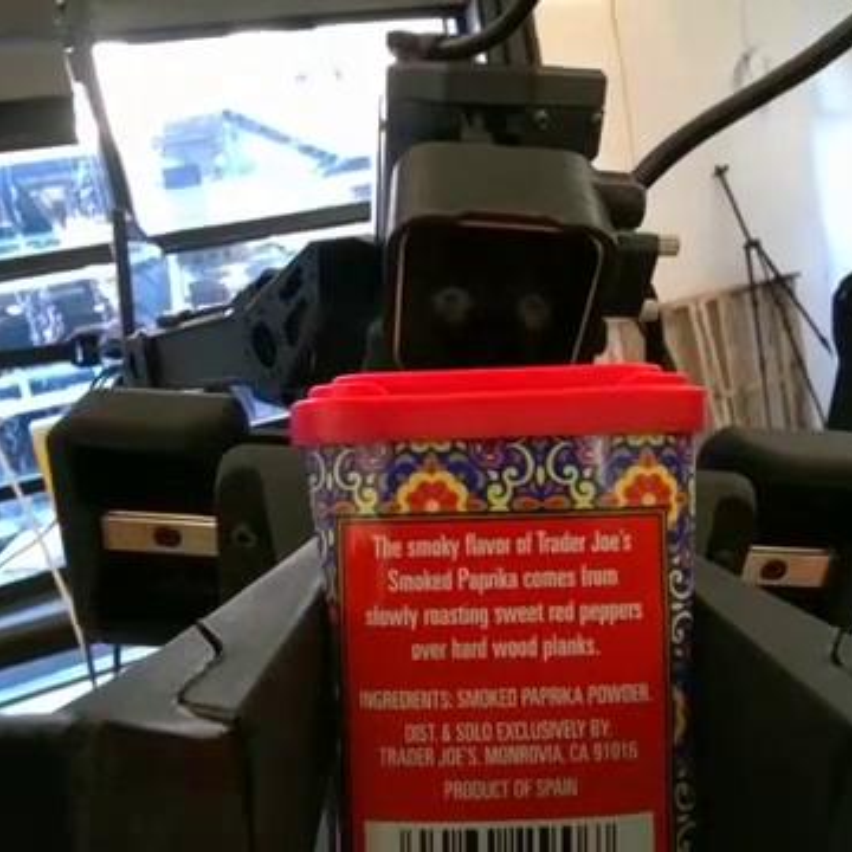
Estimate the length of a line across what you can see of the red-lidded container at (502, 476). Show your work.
True size ≈ 3.9 cm
Opposite edges: (330, 608), (689, 608)
Size in pixels = 689 − 330 = 359 px
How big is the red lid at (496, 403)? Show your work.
True size ≈ 4.4 cm
Opposite edges: (291, 410), (703, 397)
Size in pixels = √((703 − 291)² + (410 − 397)²) = 412 px
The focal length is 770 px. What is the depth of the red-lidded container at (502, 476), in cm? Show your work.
Distance from the camera = focal length × true size ÷ size in pixels = 770 × 3.9 ÷ 359 = 8.4 cm
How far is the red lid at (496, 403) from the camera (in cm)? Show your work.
Distance from the camera = focal length × true size ÷ size in pixels = 770 × 4.4 ÷ 412 = 8.2 cm
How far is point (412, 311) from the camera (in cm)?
17.2
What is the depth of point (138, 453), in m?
0.168
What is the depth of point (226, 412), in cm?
16.9
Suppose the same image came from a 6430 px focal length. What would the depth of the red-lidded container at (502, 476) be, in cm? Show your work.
Distance from the camera = focal length × true size ÷ size in pixels = 6430 × 3.9 ÷ 359 = 69.9 cm
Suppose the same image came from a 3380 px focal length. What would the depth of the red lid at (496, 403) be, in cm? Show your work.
Distance from the camera = focal length × true size ÷ size in pixels = 3380 × 4.4 ÷ 412 = 36.1 cm
